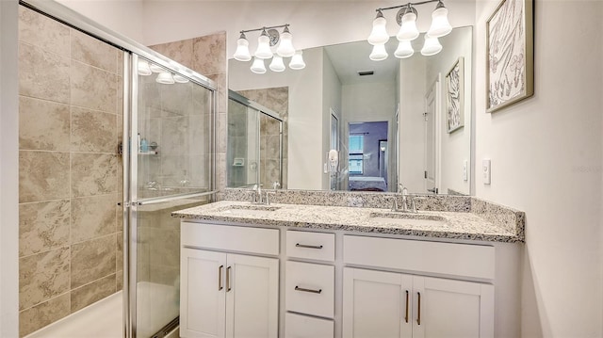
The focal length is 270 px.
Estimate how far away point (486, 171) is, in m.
1.46
